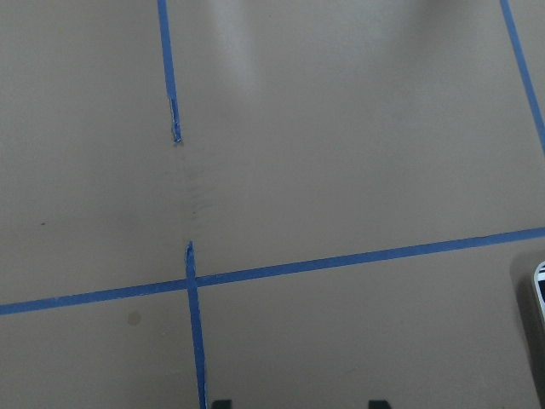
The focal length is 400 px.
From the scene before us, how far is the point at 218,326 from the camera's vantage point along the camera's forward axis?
0.393m

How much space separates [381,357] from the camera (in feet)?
1.284

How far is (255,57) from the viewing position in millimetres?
446

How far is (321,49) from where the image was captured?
0.449 metres

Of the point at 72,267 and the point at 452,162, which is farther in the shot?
the point at 452,162

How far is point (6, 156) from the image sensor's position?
419mm

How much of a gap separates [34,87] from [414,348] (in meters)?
0.487

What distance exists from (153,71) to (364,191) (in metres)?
0.266

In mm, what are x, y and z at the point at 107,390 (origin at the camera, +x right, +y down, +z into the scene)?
(-159, 177, 380)

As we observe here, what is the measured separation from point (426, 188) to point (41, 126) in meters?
0.418

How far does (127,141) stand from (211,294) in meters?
0.186

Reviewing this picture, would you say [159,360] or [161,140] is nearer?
[159,360]

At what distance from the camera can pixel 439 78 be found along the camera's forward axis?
0.446 m

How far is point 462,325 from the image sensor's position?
39.8cm

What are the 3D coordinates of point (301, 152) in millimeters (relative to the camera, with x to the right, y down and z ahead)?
(30, -59, 428)

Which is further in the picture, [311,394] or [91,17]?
[91,17]

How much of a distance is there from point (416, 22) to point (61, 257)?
18.40 inches

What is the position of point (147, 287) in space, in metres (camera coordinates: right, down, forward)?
(-0.126, 0.081, 0.398)

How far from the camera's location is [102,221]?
409 mm

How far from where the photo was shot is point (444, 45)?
0.454m

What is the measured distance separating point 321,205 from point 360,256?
0.066 meters
